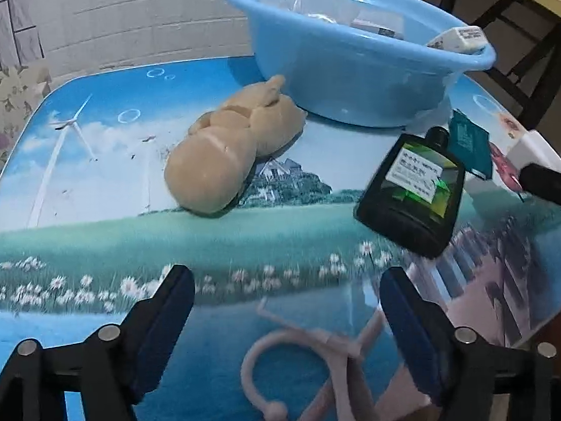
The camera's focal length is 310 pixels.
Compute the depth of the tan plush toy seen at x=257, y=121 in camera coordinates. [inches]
7.4

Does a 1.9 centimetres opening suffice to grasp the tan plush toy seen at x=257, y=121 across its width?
No

